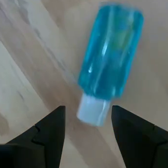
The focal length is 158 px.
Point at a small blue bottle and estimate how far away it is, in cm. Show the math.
Position in the image: (111, 52)
Edges: (89, 124), (124, 5)
Apparent span = √((124 − 89)² + (124 − 5)²) = 124 px
True span ≈ 9.1 cm
Distance from the camera = focal length × true span / apparent span = 158 × 9.1 / 124 = 11.6 cm
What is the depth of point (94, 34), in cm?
11.7
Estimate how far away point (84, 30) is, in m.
0.133
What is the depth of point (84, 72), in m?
0.117
